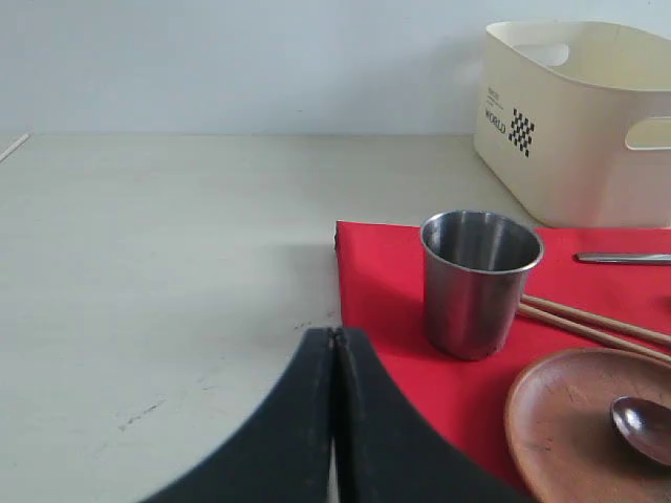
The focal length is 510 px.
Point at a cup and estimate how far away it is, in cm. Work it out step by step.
Position in the image: (480, 256)
Opposite edges: (436, 347), (494, 213)
Apparent size = sqrt((494 - 436)^2 + (347 - 213)^2) = 146 px
Actual size: about 9.8 cm
Distance from the camera = focal length * actual size / apparent size = 510 * 9.8 / 146 = 34.2 cm
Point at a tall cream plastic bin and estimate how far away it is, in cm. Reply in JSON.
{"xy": [574, 131], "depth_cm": 43.1}
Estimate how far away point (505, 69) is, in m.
0.53
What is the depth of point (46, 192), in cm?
53.7
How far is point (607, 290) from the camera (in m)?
0.40
